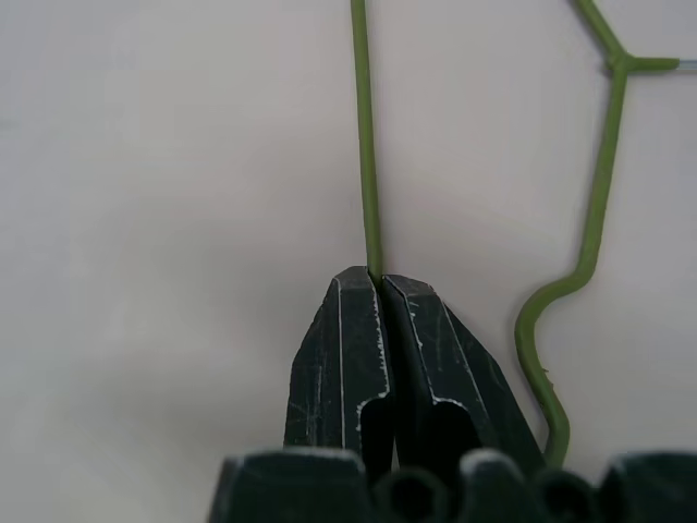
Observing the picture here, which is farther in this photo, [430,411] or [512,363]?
[512,363]

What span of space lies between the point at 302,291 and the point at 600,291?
0.243 ft

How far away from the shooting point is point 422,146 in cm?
11.9

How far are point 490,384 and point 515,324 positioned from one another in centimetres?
4.4

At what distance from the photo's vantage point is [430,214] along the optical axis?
0.112m

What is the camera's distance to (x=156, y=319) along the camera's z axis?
0.335 feet

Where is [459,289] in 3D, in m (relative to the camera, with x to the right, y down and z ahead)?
(0.028, 0.007, 0.105)

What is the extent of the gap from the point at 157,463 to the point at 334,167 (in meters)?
0.081

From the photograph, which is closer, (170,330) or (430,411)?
(430,411)

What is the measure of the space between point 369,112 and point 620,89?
0.259ft

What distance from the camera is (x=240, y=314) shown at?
104 millimetres

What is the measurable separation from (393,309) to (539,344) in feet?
0.147

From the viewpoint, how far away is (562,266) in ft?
0.357

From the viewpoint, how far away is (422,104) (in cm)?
12.3

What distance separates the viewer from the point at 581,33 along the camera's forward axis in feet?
0.455

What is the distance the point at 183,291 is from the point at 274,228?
2.7 cm

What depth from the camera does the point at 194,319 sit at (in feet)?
0.337

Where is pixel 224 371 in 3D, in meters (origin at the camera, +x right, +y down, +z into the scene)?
(-0.027, 0.025, 0.099)

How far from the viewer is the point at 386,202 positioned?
0.372 feet

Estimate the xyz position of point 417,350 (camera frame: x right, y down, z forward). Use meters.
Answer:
(0.011, 0.014, 0.065)

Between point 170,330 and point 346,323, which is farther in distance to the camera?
point 170,330
